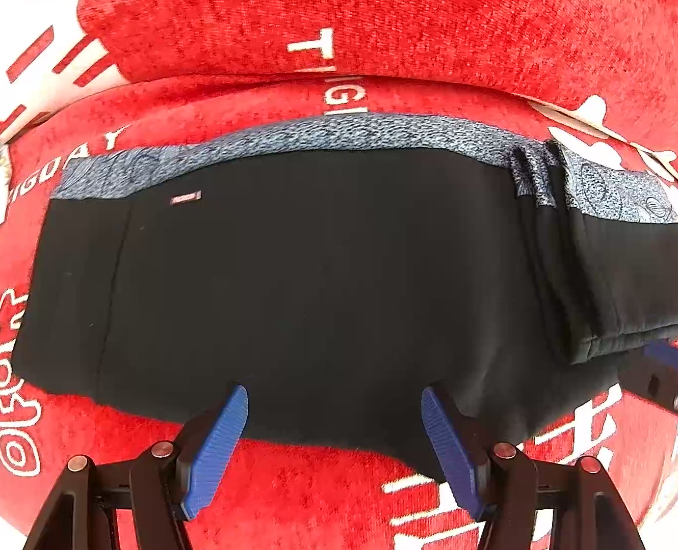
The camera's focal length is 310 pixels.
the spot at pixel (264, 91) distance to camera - 26.0 centimeters
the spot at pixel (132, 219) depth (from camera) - 21.3 centimeters
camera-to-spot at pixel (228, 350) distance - 17.9 centimeters
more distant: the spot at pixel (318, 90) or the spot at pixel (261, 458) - The spot at pixel (318, 90)
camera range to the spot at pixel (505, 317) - 17.2 centimeters
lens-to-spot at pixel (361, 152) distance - 21.1 centimeters
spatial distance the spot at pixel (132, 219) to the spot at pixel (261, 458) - 20.8 centimeters
